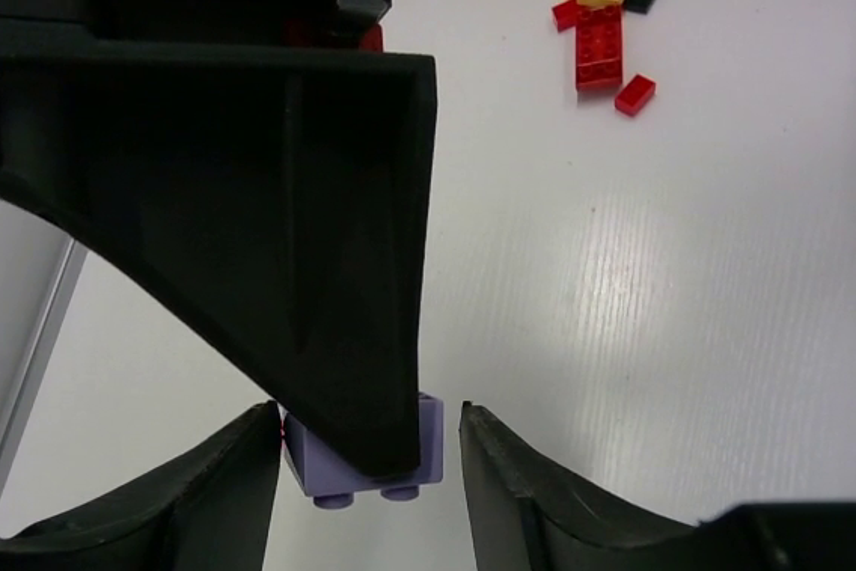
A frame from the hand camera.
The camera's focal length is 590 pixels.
- If you crop this photo from the top edge downward, is the red lego at <597, 23> the last of the two to be cut away, compared with the pale purple lego at <326, 481>?
- No.
- Imagine showing someone this image flipped left-to-right; which object would they see farther left, the pale purple lego at <326, 481> or the red lego at <597, 23>?
- The red lego.
- Moving straight from the camera at a steady speed, which of the pale purple lego at <326, 481> or the red lego at <597, 23> would be reached sooner?
- The pale purple lego.
- Reading this image like a line of English text, which would you reach first, the red lego at <597, 23> or the pale purple lego at <326, 481>?
- The pale purple lego.
- If pixel size alone were used to judge real size, would that method overestimate or underestimate the pale purple lego at <326, 481> relative to the red lego at <597, 23>?
- Overestimate.
